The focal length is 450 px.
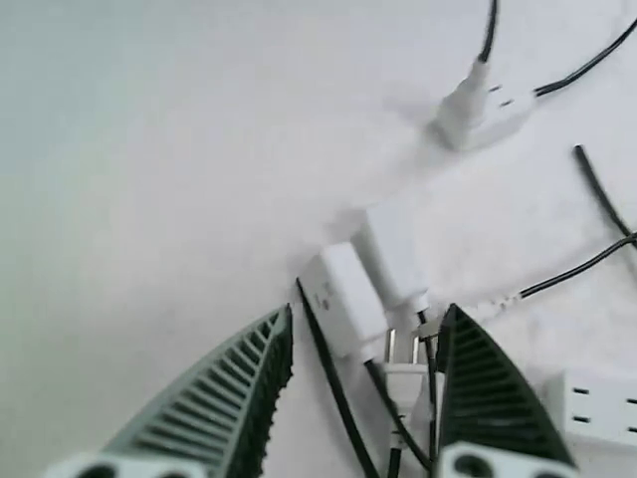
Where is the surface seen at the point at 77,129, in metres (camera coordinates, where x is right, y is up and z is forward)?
(-0.129, 0.058, 0.253)

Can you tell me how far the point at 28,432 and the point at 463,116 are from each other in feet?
0.825

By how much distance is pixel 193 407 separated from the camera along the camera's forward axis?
88 mm

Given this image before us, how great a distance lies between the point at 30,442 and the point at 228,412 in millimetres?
164

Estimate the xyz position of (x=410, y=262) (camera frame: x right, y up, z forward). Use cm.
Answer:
(4.6, -1.3, 20.4)

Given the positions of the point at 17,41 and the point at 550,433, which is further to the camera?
the point at 17,41

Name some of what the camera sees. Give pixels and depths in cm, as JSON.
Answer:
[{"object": "white socket blocks", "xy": [342, 300], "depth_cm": 19.2}]

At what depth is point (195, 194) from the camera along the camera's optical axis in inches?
9.31

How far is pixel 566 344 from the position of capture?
207 millimetres

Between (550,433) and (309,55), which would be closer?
(550,433)

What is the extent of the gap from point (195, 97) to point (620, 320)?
243mm

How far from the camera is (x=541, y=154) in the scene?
0.769 feet

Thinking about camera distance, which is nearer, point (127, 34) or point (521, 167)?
point (521, 167)

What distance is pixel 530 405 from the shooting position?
90 millimetres

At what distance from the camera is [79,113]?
0.257 meters

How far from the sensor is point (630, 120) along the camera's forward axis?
0.779 feet

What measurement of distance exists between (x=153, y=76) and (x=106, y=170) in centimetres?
6.3

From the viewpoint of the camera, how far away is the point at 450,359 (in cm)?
10.7
